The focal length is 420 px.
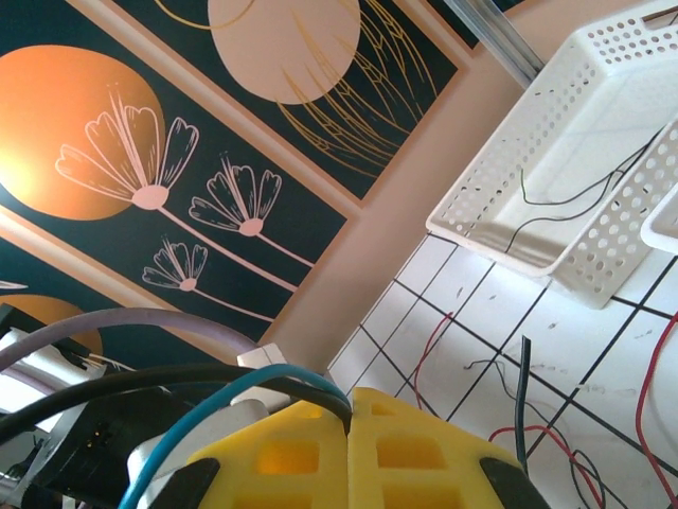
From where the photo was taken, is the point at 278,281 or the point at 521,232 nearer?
the point at 521,232

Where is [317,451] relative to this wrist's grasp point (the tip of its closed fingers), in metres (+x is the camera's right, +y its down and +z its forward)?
(-0.006, -0.003, -0.025)

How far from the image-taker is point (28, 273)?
658mm

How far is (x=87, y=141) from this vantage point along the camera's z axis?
644 mm

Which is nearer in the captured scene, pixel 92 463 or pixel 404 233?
pixel 92 463

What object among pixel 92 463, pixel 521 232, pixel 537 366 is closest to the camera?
pixel 92 463

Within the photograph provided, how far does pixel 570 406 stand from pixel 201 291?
0.59 meters

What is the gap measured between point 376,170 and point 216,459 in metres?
0.74

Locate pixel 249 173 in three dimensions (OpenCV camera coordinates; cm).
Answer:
(-15.4, -14.7, 72.0)

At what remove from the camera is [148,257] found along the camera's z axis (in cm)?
70.2

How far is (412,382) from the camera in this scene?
21.25 inches

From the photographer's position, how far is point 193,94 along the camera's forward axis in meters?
0.67

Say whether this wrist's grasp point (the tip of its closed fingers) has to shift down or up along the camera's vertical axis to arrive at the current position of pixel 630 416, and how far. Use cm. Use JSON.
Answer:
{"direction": "down", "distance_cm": 8.4}

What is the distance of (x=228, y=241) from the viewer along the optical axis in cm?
73.2

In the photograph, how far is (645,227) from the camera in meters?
0.30

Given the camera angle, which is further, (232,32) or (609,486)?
(232,32)

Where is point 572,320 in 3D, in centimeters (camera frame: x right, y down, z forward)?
(22.6, 6.0, 40.1)

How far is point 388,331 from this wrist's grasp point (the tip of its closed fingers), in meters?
0.57

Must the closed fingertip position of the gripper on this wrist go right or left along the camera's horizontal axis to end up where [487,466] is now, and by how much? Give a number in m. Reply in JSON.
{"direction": "right", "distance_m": 0.020}

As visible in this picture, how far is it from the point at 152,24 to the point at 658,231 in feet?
2.32

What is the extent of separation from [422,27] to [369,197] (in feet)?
1.05

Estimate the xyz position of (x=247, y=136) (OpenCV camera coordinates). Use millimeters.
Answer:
(-155, -207, 707)

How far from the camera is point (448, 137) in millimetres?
799

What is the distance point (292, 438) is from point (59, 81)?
0.75 meters

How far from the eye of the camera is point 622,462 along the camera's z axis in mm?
300

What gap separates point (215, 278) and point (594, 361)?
0.58 metres

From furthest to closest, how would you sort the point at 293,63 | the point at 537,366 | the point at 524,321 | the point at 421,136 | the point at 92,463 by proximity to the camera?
the point at 421,136, the point at 293,63, the point at 524,321, the point at 537,366, the point at 92,463
